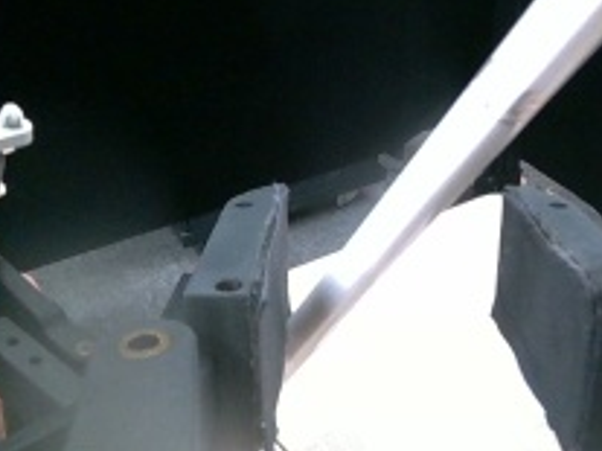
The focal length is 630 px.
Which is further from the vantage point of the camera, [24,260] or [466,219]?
[24,260]

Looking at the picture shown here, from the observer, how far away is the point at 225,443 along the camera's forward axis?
0.275 ft

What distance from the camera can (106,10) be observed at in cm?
118.2

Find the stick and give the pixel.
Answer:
(536,68)

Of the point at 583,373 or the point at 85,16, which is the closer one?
the point at 583,373

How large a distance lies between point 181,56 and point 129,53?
0.106m

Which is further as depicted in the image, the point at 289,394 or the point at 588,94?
the point at 588,94

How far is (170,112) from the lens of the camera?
1.360 metres

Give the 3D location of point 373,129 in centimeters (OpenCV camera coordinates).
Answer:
(19.3, -25.4, 164.5)

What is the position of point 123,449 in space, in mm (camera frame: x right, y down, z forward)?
(-16, 20, 58)

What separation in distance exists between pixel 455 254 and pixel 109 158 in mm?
974

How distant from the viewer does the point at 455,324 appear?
49.1cm

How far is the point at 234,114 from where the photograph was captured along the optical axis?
1435 mm

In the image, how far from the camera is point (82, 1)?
45.44 inches

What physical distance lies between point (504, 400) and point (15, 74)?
107.2 cm

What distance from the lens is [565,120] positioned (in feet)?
4.755

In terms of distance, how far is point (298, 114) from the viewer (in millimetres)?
1514

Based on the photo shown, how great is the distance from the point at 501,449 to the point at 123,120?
1.110 meters
